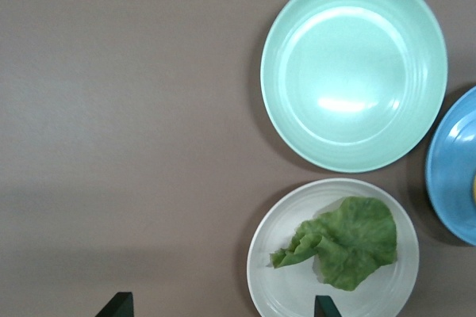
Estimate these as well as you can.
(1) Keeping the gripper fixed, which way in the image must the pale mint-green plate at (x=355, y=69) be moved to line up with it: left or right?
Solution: Left
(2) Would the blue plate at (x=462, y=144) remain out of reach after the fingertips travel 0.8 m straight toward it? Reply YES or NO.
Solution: NO
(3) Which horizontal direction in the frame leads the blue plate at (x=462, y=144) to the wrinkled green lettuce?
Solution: Left
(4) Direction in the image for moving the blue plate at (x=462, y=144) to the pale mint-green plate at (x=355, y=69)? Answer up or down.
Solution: Up
